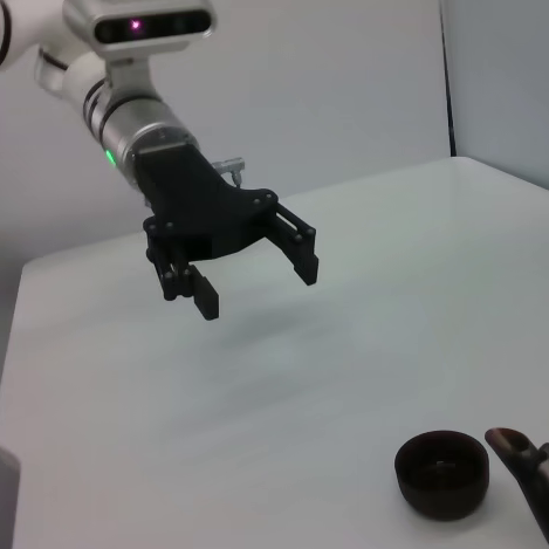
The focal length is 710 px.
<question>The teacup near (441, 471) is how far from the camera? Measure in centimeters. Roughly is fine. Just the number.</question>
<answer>40</answer>
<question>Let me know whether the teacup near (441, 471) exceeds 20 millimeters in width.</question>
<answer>Yes.</answer>
